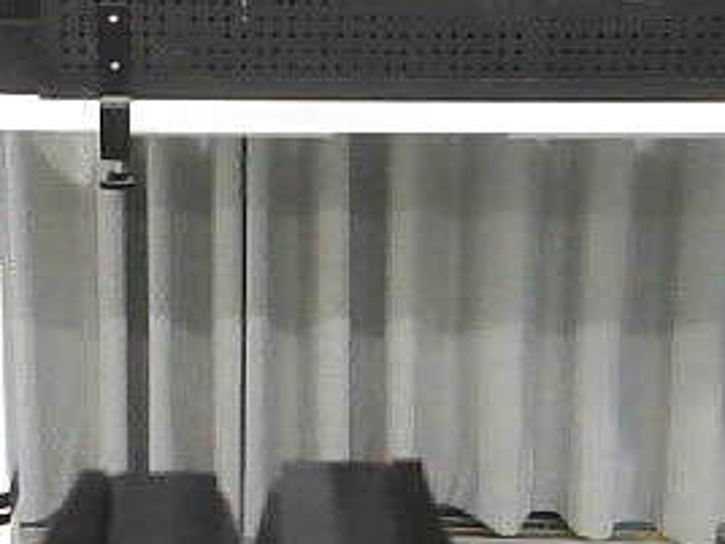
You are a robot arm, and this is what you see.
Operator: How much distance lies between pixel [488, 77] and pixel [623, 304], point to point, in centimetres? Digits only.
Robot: 89
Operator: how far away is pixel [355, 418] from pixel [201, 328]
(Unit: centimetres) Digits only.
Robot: 29
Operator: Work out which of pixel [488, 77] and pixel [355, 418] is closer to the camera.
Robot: pixel [488, 77]
